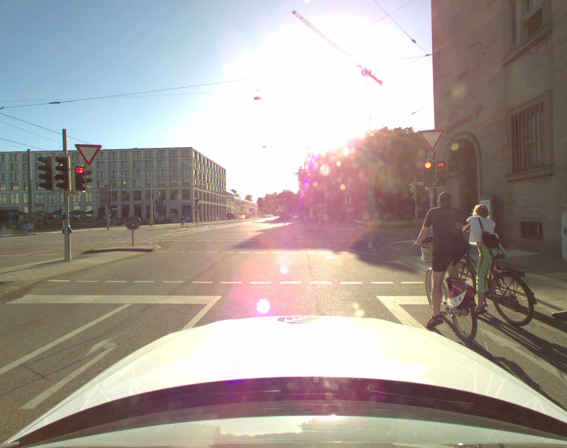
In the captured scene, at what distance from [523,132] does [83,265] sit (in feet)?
48.2

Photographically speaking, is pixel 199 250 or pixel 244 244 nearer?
pixel 199 250

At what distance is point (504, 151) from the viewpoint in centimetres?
918

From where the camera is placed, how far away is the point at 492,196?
370 inches

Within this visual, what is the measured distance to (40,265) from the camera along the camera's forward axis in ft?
28.7

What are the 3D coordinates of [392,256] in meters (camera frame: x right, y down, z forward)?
(4.18, 1.25, 10.13)

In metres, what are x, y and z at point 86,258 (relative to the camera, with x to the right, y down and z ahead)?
(-6.89, 1.20, 9.84)

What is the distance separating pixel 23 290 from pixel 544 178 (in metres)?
13.8

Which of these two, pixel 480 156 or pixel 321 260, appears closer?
pixel 321 260

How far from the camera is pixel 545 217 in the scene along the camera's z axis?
7773 millimetres

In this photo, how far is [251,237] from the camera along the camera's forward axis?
62.3 ft

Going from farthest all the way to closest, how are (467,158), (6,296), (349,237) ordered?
(349,237), (467,158), (6,296)

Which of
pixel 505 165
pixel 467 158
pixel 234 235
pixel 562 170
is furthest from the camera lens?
pixel 234 235

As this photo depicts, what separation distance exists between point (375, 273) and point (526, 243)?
5692 mm

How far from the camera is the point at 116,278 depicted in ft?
23.1

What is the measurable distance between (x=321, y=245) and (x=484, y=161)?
25.7ft

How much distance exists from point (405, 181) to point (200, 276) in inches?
1716

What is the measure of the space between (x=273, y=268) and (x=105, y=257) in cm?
659

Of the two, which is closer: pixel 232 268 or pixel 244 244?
pixel 232 268

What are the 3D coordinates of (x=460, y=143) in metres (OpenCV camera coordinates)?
(8.47, -3.78, 12.31)

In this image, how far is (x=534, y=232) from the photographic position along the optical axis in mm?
8278

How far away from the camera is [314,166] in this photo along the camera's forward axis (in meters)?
48.3

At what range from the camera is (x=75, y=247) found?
14847 millimetres
